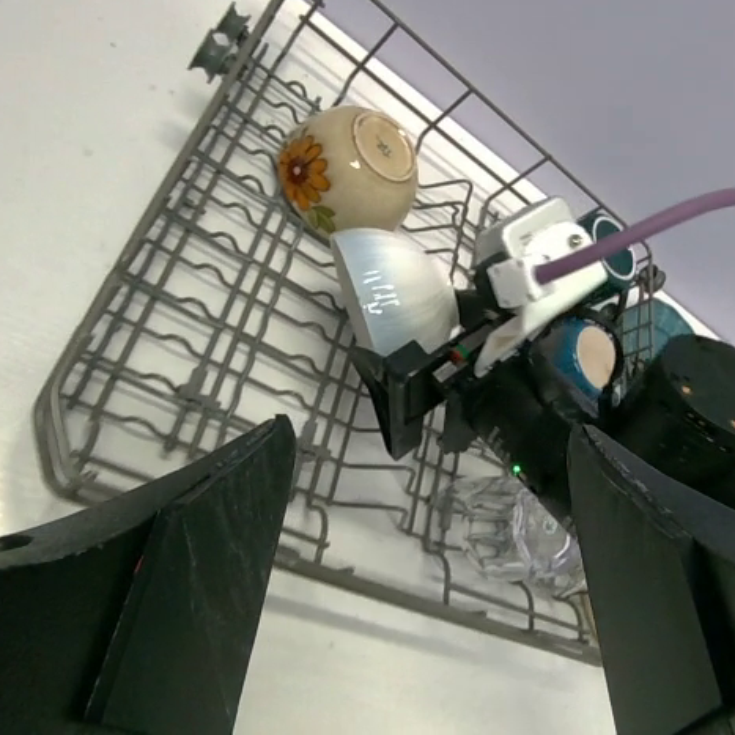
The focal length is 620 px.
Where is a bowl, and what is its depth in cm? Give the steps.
Position in the image: (347, 161)
Edge pixels: (279, 177), (415, 161)
Size in the image = √((415 - 279)² + (177 - 161)²) = 137 px
Real size ≈ 10.6 cm
Distance = focal length × real size / size in the image = 620 × 10.6 / 137 = 48.0 cm
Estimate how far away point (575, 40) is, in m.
0.582
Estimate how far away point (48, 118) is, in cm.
38.8
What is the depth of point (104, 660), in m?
0.071
